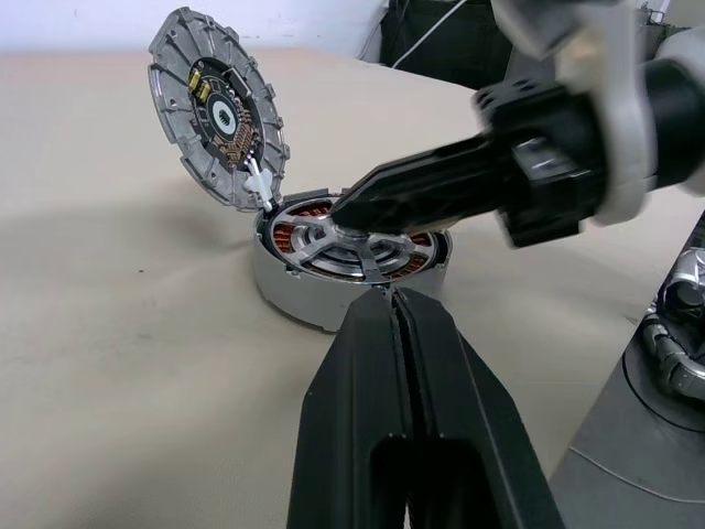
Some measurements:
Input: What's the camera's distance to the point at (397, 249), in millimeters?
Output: About 201 mm.
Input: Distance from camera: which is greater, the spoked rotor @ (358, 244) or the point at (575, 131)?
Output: The spoked rotor @ (358, 244).
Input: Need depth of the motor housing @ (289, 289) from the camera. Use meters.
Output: About 0.181 m.
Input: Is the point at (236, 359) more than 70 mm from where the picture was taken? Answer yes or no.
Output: Yes.
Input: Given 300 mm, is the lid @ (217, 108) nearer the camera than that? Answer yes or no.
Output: Yes.
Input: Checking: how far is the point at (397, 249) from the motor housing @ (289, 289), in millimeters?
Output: About 54 mm.
